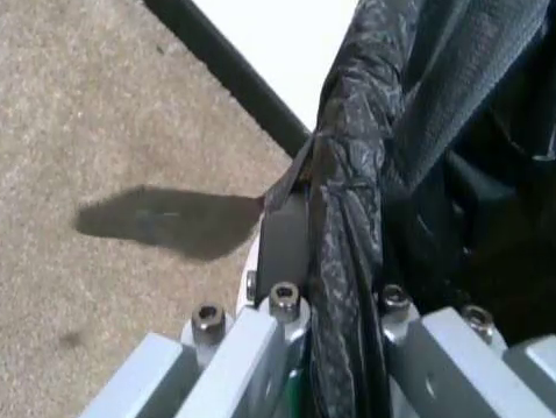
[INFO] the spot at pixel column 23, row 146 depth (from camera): 35 centimetres
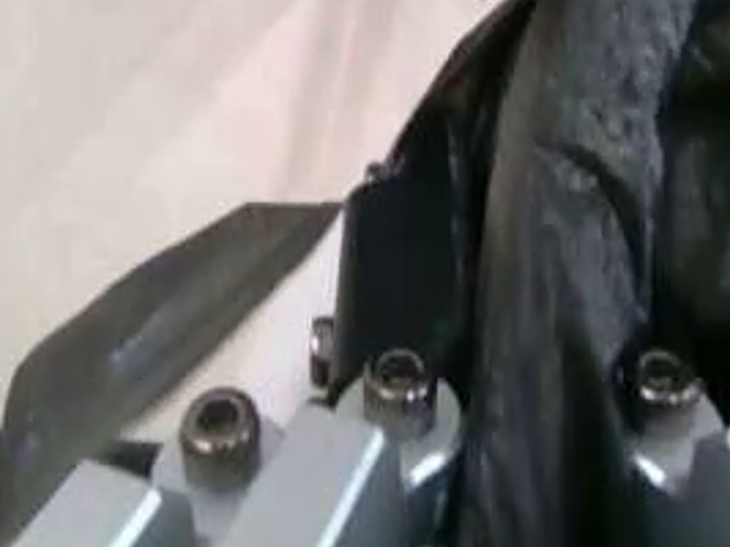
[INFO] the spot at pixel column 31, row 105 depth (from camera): 45 centimetres
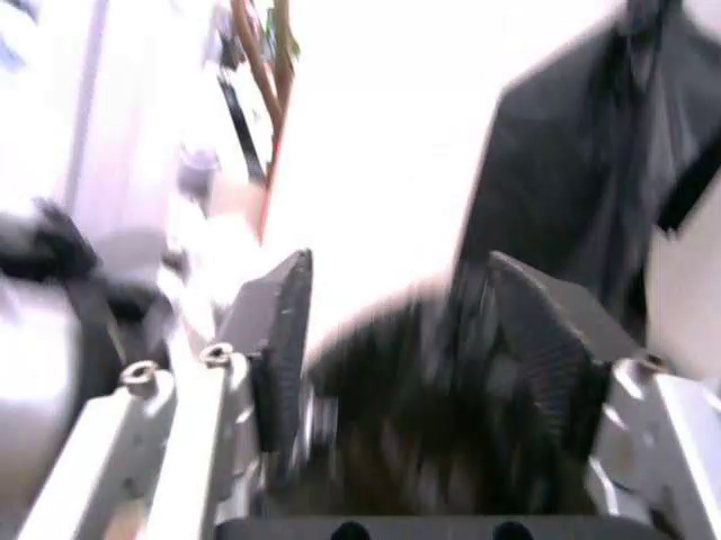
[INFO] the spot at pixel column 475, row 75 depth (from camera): 53 centimetres
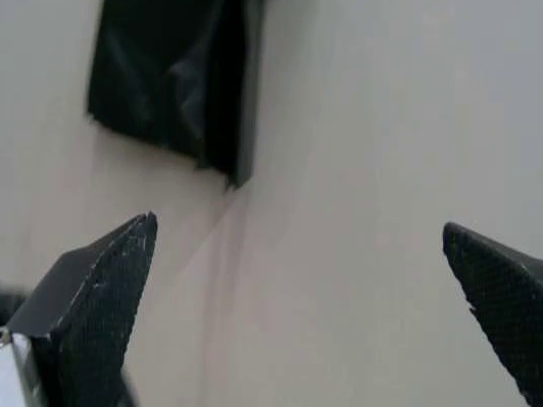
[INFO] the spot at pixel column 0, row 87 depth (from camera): 47 centimetres
